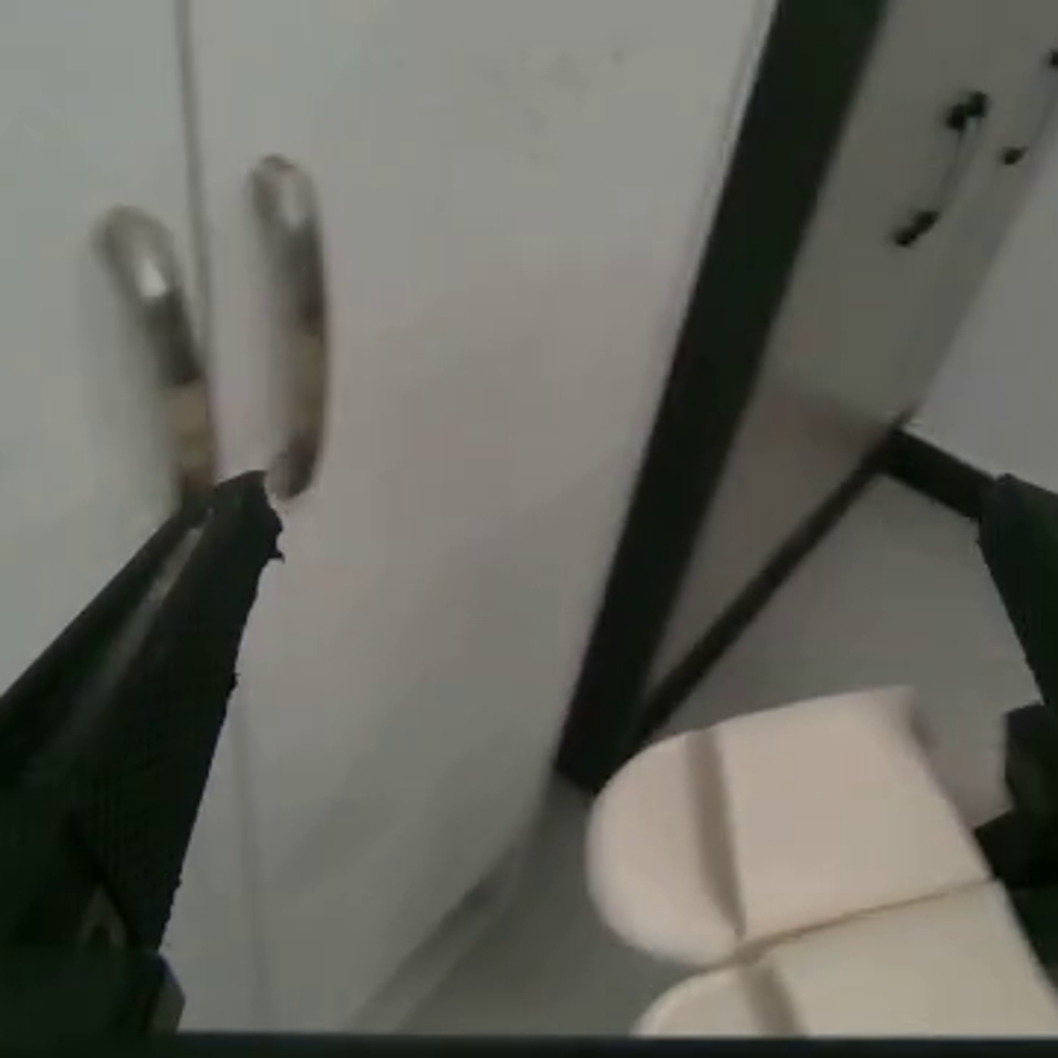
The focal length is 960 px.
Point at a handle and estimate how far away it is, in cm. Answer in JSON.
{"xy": [280, 180], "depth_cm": 19.2}
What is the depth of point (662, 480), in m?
0.581
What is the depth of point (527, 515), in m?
0.362
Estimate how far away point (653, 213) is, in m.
0.336
